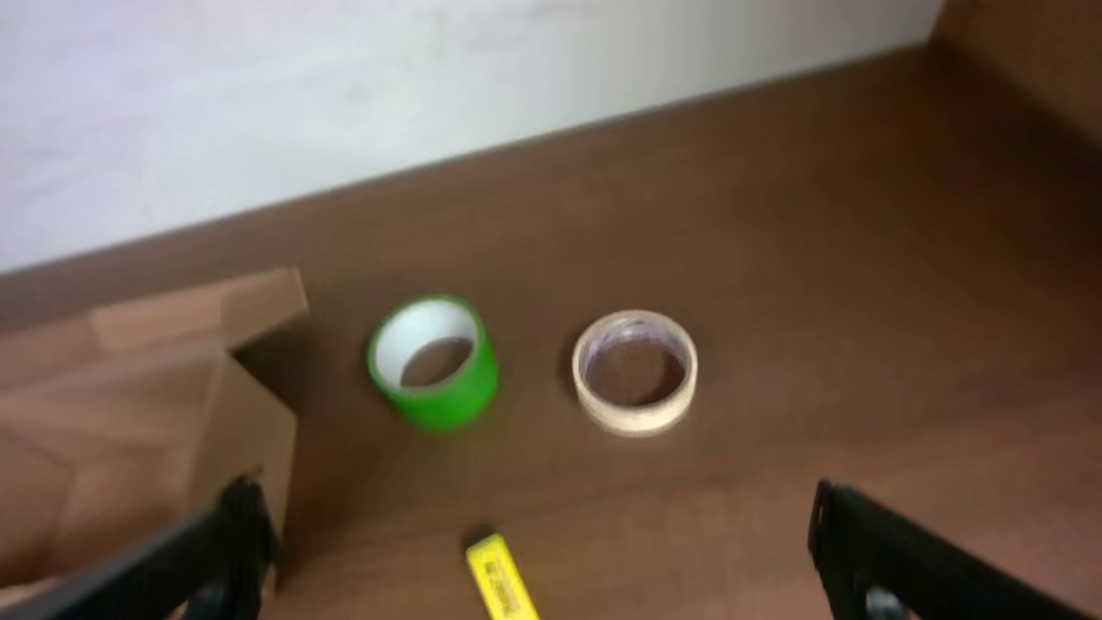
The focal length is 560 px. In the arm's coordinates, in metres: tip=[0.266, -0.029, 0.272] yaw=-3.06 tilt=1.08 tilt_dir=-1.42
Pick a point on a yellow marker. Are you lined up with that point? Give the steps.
Yellow marker: at (495, 570)
Going straight down, the gripper lands: below the image
Offset right in the image ~ -0.070 m
Offset up in the image ~ 0.049 m
Image right, in the arm's axes = (cos(yaw), sin(yaw)) = (cos(-3.06), sin(-3.06)) = (-0.997, -0.082)
Image up, in the arm's axes = (-sin(yaw), cos(yaw)) = (0.082, -0.997)
Move = offset right * image right + offset up * image up = -0.070 * (-0.997, -0.082) + 0.049 * (0.082, -0.997) = (0.074, -0.043) m
Target = tip + move = (0.266, -0.029) + (0.074, -0.043) = (0.340, -0.072) m
Distance to move = sqrt(0.074**2 + (-0.043)**2) = 0.086 m
Lined up (within 0.02 m)? 0.086 >= 0.02, so no
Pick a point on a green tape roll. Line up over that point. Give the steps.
Green tape roll: at (441, 405)
Going straight down, the gripper lands: below the image
Offset right in the image ~ -0.113 m
Offset up in the image ~ 0.157 m
Image right, in the arm's axes = (cos(yaw), sin(yaw)) = (cos(-3.06), sin(-3.06)) = (-0.997, -0.082)
Image up, in the arm's axes = (-sin(yaw), cos(yaw)) = (0.082, -0.997)
Move = offset right * image right + offset up * image up = -0.113 * (-0.997, -0.082) + 0.157 * (0.082, -0.997) = (0.126, -0.147) m
Target = tip + move = (0.266, -0.029) + (0.126, -0.147) = (0.392, -0.176) m
Distance to move = sqrt(0.126**2 + (-0.147)**2) = 0.194 m
Already lined up (within 0.02 m)? 0.194 >= 0.02, so no
